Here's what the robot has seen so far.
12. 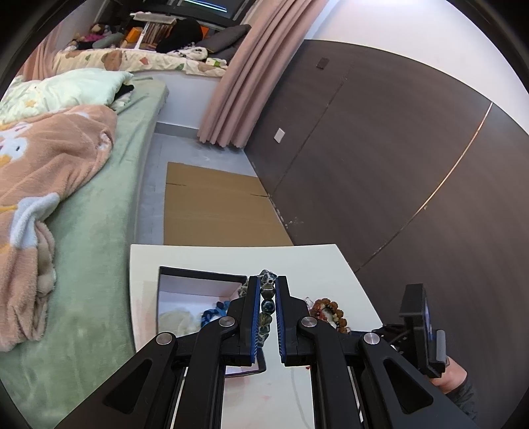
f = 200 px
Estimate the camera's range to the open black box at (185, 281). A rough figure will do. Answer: 217 mm
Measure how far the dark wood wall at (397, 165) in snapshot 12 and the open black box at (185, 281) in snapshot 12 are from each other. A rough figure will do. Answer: 818 mm
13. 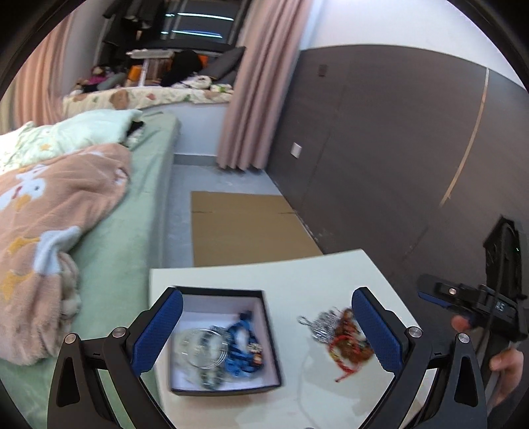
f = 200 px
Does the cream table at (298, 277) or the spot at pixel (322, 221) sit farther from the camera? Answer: The spot at pixel (322, 221)
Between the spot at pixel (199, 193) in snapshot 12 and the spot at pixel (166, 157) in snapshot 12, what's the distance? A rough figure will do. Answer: 429 mm
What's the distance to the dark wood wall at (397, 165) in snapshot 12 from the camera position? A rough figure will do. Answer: 659 mm
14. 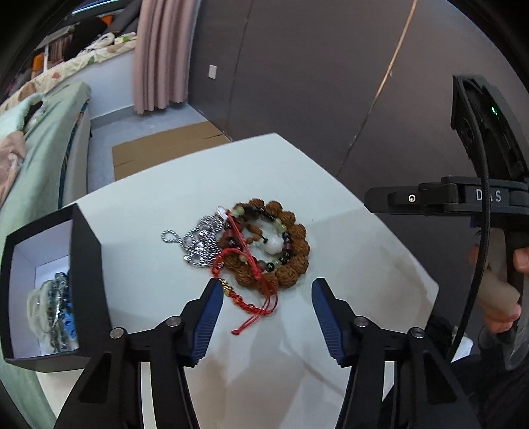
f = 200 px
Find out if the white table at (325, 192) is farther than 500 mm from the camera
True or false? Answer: False
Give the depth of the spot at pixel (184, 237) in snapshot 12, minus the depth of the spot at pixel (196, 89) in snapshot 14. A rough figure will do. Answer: -336 mm
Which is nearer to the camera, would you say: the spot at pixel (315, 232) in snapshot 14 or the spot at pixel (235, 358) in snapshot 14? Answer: The spot at pixel (235, 358) in snapshot 14
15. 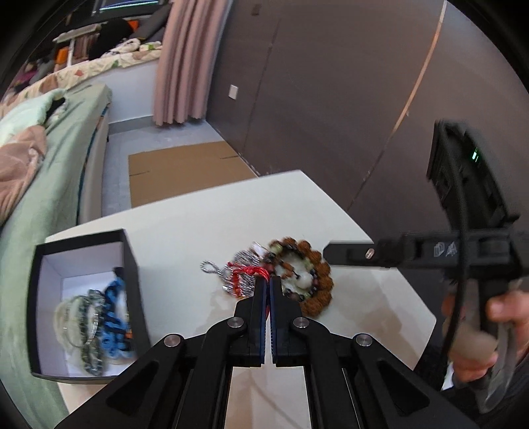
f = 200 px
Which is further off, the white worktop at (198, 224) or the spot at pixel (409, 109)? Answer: The spot at pixel (409, 109)
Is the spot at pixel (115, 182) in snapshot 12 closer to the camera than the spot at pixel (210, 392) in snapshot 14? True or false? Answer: False
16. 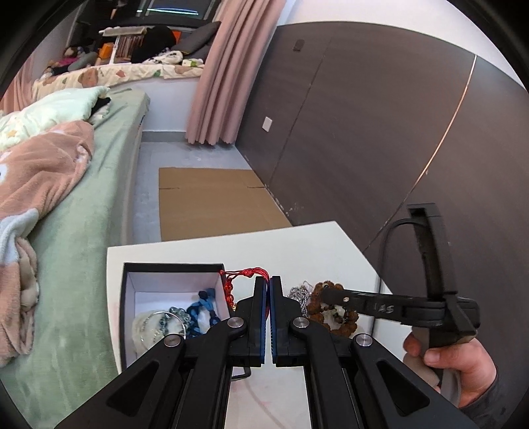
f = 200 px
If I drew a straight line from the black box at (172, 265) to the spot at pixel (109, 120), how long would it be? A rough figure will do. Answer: 748 mm
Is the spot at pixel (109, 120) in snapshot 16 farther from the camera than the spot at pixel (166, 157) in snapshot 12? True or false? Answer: False
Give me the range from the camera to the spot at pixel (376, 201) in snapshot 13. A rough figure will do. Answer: 785 mm
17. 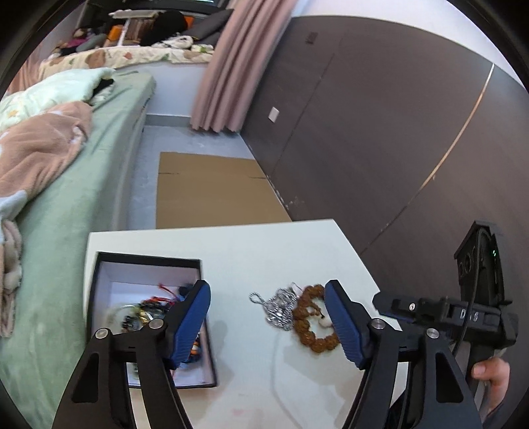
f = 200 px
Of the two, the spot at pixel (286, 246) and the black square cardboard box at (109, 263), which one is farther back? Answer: The spot at pixel (286, 246)
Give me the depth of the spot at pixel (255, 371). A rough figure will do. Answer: 180 mm
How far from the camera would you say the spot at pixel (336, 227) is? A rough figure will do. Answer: 408 mm
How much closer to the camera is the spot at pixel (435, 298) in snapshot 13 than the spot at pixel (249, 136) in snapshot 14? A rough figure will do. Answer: 840 mm
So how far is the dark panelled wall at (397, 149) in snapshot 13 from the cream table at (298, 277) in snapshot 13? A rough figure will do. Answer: 704 mm
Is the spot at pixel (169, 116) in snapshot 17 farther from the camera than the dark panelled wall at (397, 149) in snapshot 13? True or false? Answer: True
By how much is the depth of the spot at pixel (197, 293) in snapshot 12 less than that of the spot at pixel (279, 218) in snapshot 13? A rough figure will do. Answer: 1058 mm
